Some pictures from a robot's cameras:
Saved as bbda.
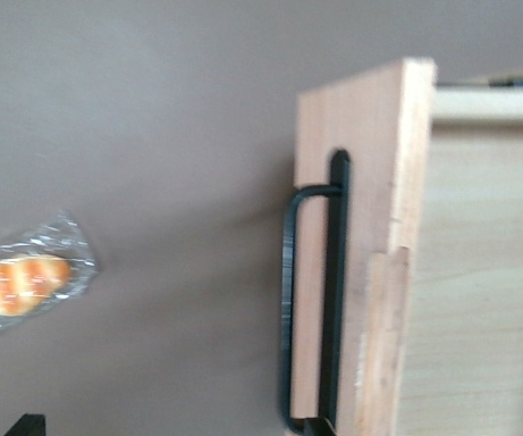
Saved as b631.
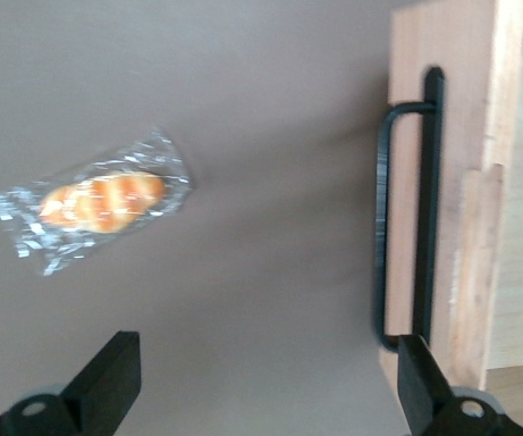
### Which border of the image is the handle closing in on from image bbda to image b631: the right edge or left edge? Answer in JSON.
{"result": "right edge"}

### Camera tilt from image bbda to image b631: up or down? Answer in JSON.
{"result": "down"}

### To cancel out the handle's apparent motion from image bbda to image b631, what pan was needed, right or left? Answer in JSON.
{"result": "right"}

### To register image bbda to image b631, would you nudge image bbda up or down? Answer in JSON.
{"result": "up"}

